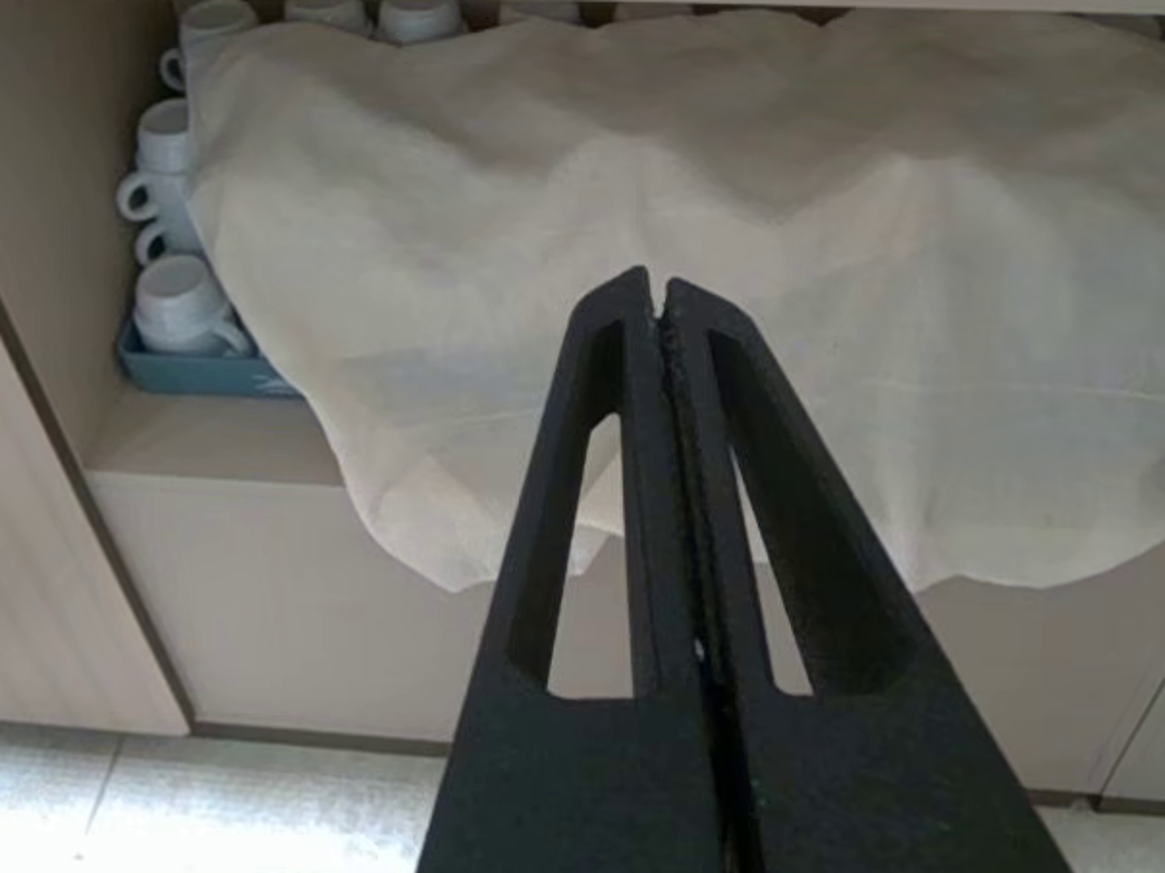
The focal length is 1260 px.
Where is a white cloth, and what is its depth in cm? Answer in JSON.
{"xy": [921, 176], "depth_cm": 78.9}
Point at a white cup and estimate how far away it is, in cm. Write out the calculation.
Pixel: (184, 305)
Edges: (193, 257), (193, 353)
Span in pixels = 353 − 257 = 96 px
Physical span ≈ 7.2 cm
Distance = focal length × physical span / span in pixels = 1260 × 7.2 / 96 = 94.5 cm
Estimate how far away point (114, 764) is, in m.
1.184
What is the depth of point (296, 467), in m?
0.913
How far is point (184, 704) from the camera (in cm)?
113.7
